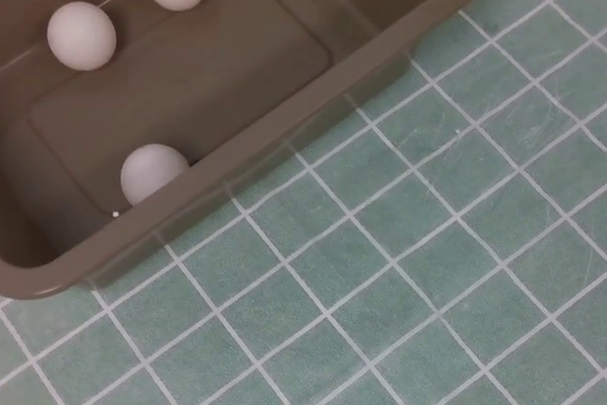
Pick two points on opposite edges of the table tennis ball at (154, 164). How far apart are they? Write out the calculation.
Real span ≈ 3.6 cm
Endpoints: (121, 187), (175, 150)
Span in the image = √((175 − 121)² + (187 − 150)²) = 65 px
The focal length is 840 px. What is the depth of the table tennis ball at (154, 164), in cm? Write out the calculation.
Distance from the camera = focal length × real span / span in the image = 840 × 3.6 / 65 = 46.5 cm
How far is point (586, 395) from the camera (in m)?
0.442
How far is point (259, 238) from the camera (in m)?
0.481
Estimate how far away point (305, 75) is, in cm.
52.2
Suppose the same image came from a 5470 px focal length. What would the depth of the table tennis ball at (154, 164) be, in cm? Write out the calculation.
Distance from the camera = focal length × real span / span in the image = 5470 × 3.6 / 65 = 303.0 cm
